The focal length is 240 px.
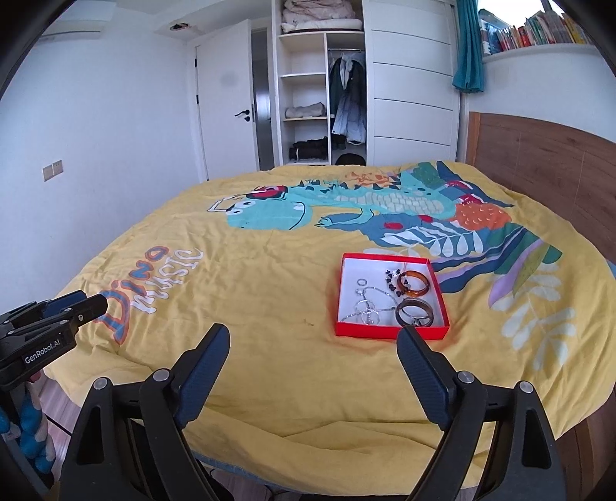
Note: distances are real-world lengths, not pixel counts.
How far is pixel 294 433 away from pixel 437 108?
78.44 inches

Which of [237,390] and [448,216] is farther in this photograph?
[448,216]

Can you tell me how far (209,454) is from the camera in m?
0.20

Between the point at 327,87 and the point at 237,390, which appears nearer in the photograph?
the point at 237,390

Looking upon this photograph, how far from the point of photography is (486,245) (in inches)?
22.13

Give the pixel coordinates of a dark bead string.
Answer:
(390, 279)

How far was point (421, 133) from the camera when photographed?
1.46 m

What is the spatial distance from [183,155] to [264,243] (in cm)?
216.8

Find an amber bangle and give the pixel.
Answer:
(413,283)

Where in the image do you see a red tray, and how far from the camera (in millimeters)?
(389, 330), 373 millimeters

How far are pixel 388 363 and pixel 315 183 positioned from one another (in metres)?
0.94

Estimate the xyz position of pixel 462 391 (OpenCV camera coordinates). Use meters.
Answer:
(0.053, 0.045, 0.063)

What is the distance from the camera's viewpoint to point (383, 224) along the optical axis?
72.4 cm

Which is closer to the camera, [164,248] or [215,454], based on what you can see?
[215,454]

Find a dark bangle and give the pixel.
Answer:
(415, 312)

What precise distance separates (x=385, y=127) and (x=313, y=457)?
1.83 meters

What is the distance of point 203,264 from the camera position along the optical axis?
0.60 m

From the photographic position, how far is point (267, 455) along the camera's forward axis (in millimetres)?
207

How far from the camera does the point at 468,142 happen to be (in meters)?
1.23

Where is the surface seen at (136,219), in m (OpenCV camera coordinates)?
(-1.493, -0.369, 1.569)

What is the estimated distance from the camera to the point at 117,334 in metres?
0.37

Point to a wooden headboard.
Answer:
(539, 162)
